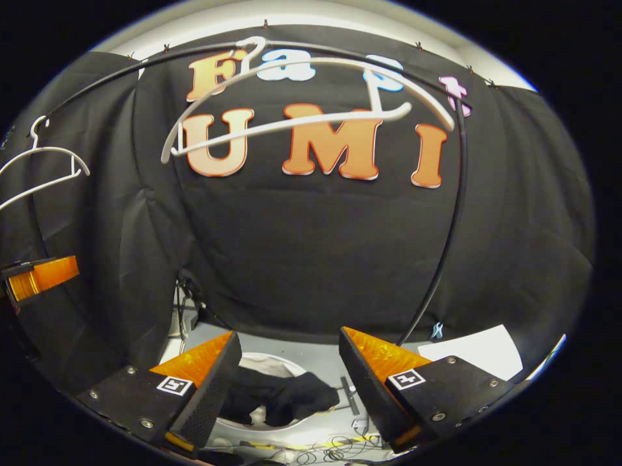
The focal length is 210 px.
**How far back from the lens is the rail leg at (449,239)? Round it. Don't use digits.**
thirty-eight centimetres

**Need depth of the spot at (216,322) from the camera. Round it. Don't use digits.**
one hundred fifteen centimetres

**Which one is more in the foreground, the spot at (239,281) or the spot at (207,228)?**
the spot at (207,228)

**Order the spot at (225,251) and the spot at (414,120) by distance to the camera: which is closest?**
the spot at (414,120)

